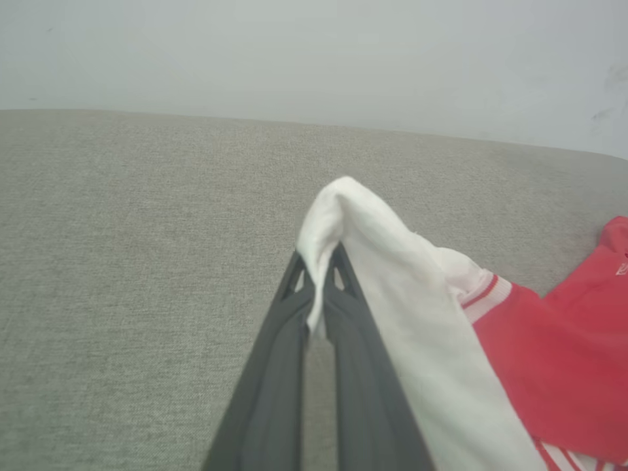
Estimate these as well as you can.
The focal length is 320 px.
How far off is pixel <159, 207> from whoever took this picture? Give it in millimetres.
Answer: 260 mm
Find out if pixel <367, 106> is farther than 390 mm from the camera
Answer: Yep
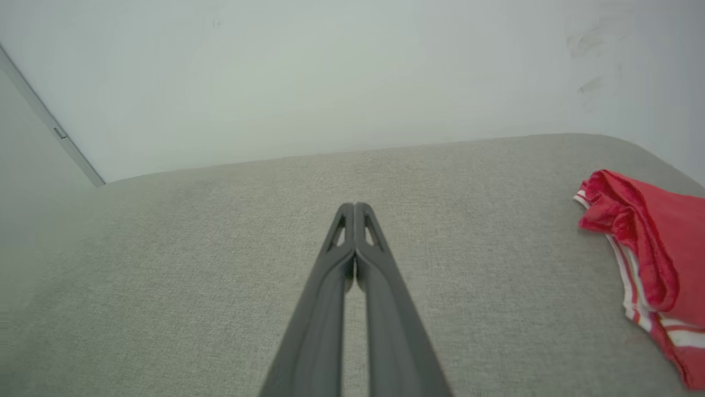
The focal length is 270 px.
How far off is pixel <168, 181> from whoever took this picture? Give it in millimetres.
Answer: 545 mm
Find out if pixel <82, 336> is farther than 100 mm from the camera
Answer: Yep
